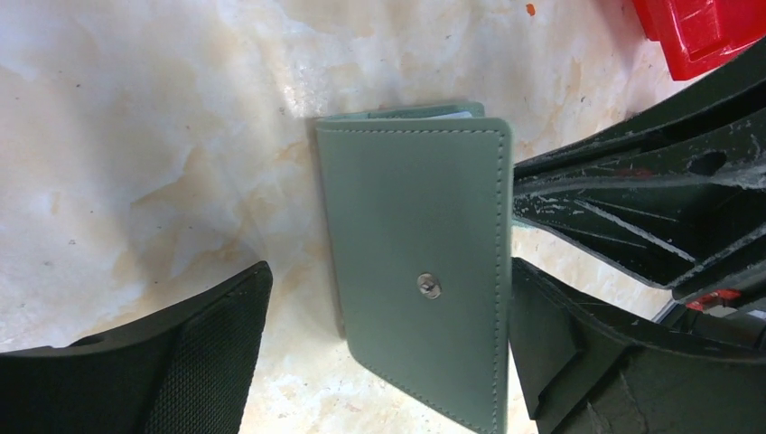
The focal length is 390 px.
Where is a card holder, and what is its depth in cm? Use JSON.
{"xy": [415, 169], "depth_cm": 12.4}
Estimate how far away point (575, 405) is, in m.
0.090
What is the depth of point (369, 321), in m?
0.164
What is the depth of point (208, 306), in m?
0.096
